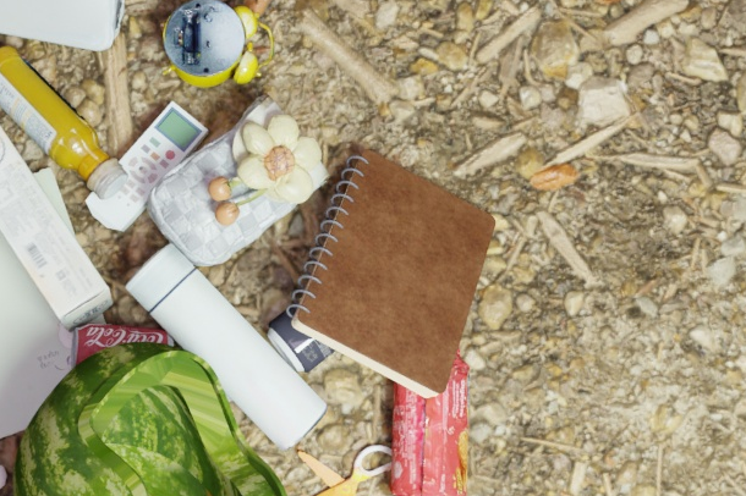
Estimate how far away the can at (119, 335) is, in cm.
112.1
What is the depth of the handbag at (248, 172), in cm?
111.1
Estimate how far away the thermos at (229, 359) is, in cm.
111.2
